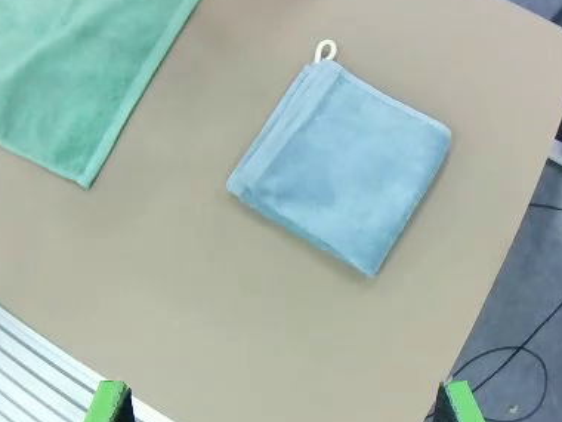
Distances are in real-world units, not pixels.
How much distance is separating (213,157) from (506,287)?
1.066 m

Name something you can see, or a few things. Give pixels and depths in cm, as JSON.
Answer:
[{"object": "green towel", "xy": [73, 42], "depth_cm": 64.0}, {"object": "blue-grey towel", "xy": [339, 162], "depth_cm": 54.0}]

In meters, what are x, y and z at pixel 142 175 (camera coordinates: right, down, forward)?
(-0.155, -0.041, 0.588)

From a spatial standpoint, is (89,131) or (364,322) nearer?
(364,322)

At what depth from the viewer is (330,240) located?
522 mm

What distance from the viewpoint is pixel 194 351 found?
54.0 cm

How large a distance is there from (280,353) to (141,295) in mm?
163

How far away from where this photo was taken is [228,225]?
0.562 m

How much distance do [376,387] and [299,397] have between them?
78 millimetres

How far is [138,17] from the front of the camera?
0.632m

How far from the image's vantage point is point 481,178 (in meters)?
0.535

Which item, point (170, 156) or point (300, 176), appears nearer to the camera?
point (300, 176)

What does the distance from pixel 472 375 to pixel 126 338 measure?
1067 millimetres

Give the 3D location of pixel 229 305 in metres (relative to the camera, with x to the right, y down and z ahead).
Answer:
(-0.053, 0.097, 0.544)

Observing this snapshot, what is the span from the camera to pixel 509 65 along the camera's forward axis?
556 mm

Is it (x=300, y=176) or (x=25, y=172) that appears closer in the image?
(x=300, y=176)

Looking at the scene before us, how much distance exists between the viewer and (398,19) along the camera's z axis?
58.4 centimetres

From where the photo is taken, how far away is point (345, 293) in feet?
1.742
